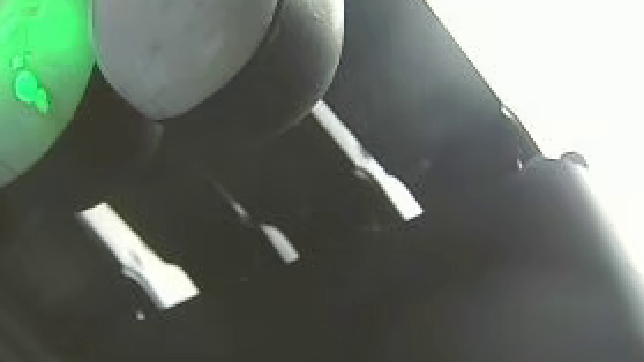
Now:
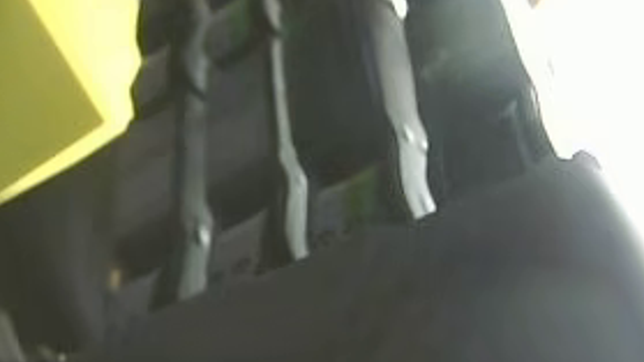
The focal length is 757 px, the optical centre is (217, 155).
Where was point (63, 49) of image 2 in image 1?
out of view
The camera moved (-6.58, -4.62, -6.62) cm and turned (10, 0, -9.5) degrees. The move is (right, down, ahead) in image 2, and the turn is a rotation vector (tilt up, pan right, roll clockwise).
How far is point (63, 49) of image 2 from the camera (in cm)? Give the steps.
Same point in image 1: out of view, so can't triangulate
Depth by eye ≈ 42.2 cm
